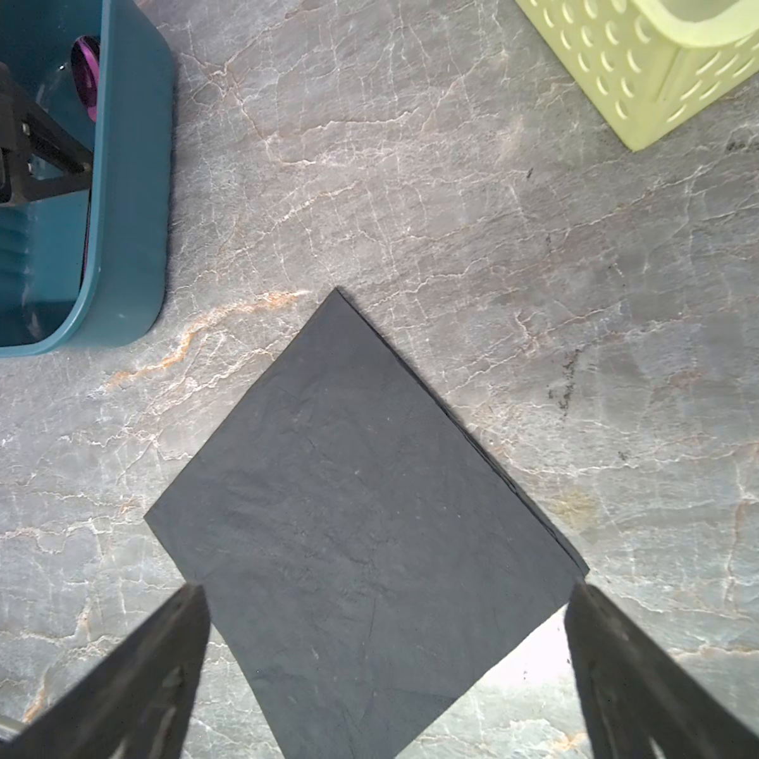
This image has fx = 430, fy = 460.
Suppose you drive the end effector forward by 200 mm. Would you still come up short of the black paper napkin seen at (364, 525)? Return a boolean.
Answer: false
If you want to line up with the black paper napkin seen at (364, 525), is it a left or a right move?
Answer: left
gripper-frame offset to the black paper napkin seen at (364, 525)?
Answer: 10 mm to the left, 98 mm down, 117 mm forward
